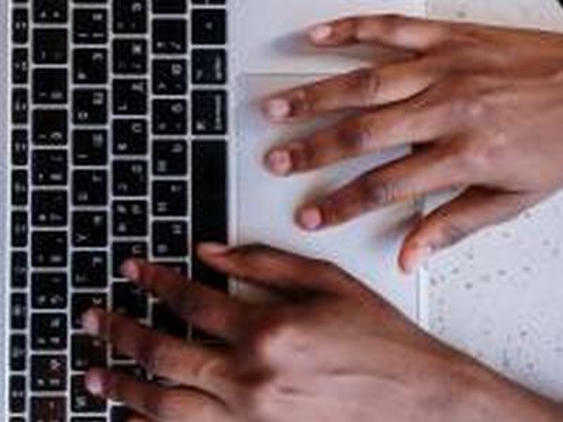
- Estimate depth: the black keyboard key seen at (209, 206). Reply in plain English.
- The depth is 84.7 cm.
